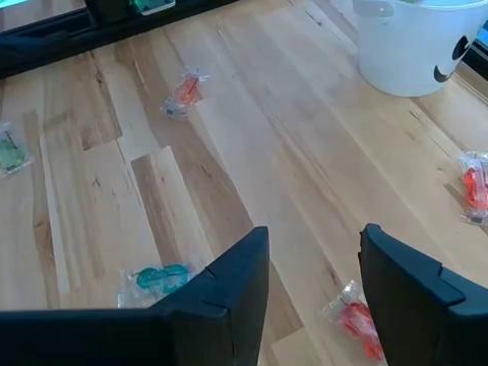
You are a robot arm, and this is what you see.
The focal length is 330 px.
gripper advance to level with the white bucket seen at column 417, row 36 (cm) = 23.4
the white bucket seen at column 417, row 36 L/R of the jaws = right
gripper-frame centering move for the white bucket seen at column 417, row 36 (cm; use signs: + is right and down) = (10.9, -7.6)
